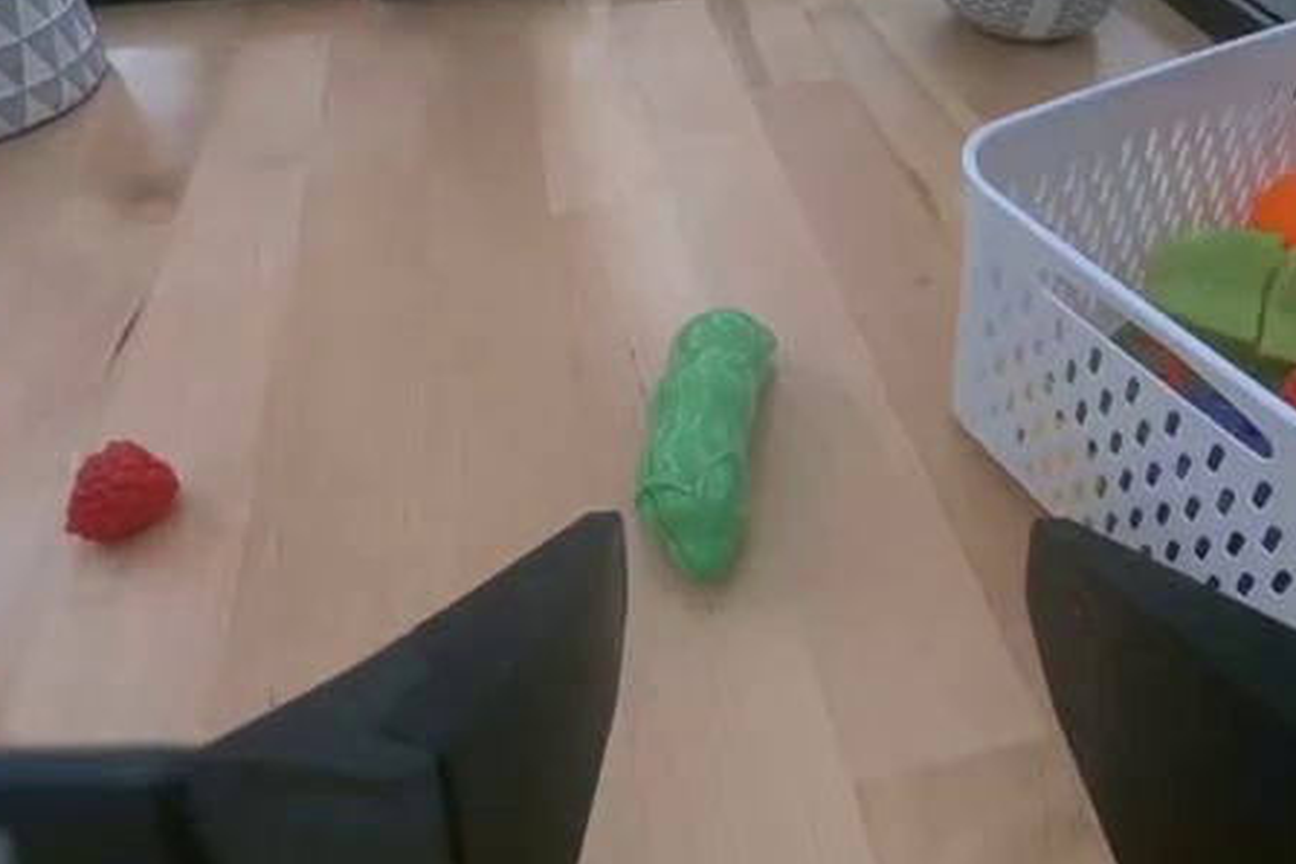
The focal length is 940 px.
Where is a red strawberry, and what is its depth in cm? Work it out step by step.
Pixel: (123, 494)
Edge pixels: (108, 540), (139, 446)
Size in pixels = sqrt((139 - 108)^2 + (540 - 446)^2) = 99 px
True size: about 2.6 cm
Depth = focal length * true size / size in pixels = 940 * 2.6 / 99 = 24.7 cm
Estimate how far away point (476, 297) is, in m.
0.329
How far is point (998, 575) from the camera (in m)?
0.250
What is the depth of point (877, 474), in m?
0.274
